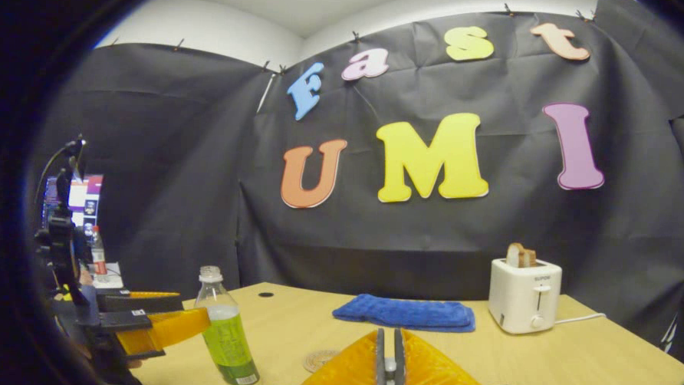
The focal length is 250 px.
How far is pixel (x=439, y=269) from where the picture was taken in m? Digits only.
0.624
Pixel (x=439, y=269) to pixel (x=236, y=330), how far in m? Digits only.
0.563
Quick one: pixel (x=236, y=330) nearer the lens than pixel (x=333, y=177)? True or false?
True.
Which one is deeper in the image, pixel (x=540, y=80) or pixel (x=278, y=275)?
pixel (x=278, y=275)
What's the distance to pixel (x=189, y=230) from the camera position in m? Digits only.
0.879
What depth does the camera see pixel (x=297, y=252) at in m? Digits only.
0.904
what's the real distance pixel (x=189, y=230) to pixel (x=297, y=252)
[m] Digits only.
0.482
